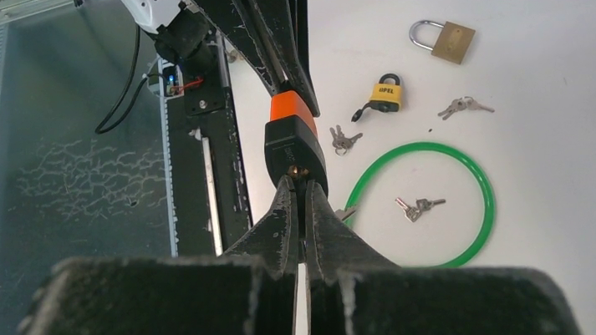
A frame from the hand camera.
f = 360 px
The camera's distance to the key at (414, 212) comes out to 0.520 m.
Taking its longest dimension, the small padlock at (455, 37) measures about 0.101 m.
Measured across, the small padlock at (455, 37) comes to 0.058 m.
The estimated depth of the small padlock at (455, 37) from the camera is 0.591 m.
